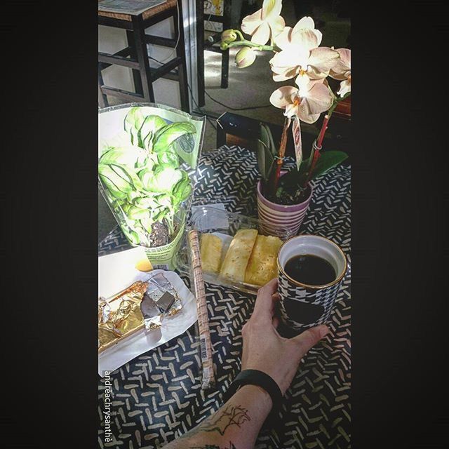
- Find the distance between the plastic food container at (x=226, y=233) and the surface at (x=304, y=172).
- 7.3 inches
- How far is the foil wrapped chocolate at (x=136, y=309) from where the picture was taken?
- 29.1 inches
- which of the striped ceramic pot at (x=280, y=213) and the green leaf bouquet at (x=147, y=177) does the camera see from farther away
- the striped ceramic pot
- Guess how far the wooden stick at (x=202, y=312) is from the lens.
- 29.3 inches
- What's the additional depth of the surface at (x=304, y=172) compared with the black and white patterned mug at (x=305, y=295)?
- 7.5 inches
